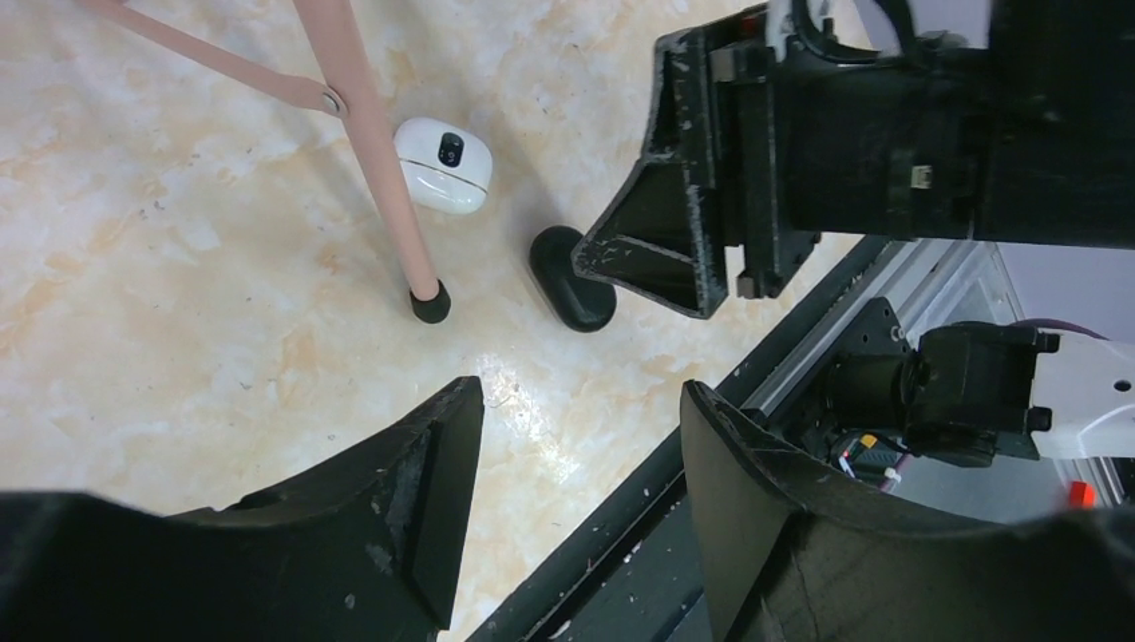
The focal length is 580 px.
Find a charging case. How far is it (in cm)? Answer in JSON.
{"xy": [443, 154], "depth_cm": 29.8}
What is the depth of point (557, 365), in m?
0.351
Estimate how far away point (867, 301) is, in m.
0.507
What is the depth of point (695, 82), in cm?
17.9
